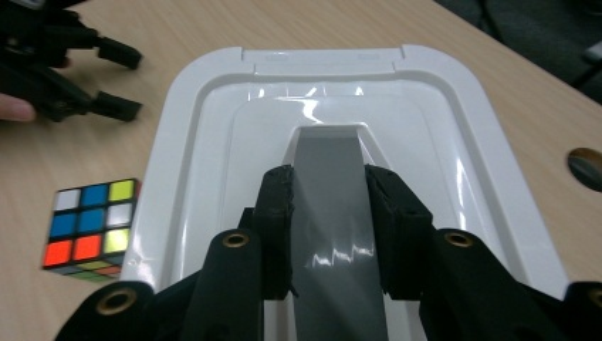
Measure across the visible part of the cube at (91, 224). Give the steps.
Real size ~ 6.6 cm
Endpoints: (81, 278), (99, 184)
Size in the image = sqrt((99 - 81)**2 + (278 - 184)**2) = 96 px
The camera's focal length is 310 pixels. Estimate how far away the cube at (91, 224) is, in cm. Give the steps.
Distance = focal length * real size / size in the image = 310 * 6.6 / 96 = 21.3 cm
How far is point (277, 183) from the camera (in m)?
0.09
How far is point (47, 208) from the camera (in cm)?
27.1
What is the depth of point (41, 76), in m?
0.26
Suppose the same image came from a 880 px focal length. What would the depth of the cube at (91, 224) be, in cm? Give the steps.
Distance = focal length * real size / size in the image = 880 * 6.6 / 96 = 60.5 cm
